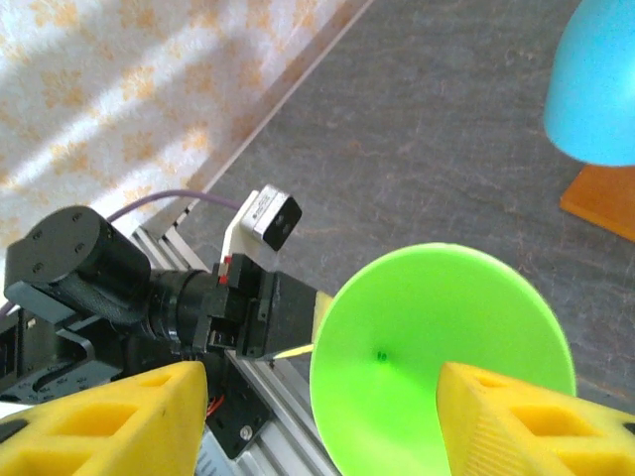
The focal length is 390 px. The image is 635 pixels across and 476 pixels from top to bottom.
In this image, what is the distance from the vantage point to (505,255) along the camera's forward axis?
15.85 inches

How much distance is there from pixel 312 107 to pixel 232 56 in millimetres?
156

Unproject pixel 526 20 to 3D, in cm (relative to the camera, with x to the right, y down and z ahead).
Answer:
(27.3, -28.6, 51.1)

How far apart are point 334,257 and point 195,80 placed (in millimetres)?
364

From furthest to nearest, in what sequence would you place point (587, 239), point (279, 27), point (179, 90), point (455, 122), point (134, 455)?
point (279, 27)
point (179, 90)
point (455, 122)
point (587, 239)
point (134, 455)

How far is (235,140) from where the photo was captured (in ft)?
2.328

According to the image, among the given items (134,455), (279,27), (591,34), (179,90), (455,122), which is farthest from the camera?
(279,27)

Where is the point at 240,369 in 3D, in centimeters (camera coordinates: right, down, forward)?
(-9.8, 16.3, 46.9)

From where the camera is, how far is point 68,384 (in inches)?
11.20

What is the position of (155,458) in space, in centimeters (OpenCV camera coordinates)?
(-2.9, 3.9, 6.8)

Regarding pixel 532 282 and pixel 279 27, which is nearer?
pixel 532 282

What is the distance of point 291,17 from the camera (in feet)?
2.156

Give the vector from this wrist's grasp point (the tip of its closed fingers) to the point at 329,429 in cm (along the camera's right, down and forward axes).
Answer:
(0.3, 4.6, 6.6)

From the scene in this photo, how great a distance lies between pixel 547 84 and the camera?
0.460 m

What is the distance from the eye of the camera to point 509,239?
40.7 cm

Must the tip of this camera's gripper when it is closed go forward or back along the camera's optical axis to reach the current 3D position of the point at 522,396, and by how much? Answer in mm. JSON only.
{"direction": "back", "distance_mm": 20}

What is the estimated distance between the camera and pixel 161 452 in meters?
0.070

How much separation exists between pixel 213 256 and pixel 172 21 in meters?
0.336

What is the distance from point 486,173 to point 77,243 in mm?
408

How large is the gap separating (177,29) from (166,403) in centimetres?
60.3

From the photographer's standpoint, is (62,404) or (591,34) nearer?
(62,404)

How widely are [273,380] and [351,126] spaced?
1.178 feet

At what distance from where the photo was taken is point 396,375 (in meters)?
0.179

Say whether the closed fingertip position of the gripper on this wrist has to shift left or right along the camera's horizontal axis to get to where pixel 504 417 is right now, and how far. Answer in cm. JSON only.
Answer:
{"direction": "right", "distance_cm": 3.1}

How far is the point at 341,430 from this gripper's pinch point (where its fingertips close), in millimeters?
84

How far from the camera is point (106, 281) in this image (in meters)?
0.245

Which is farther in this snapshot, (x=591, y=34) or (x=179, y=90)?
(x=179, y=90)
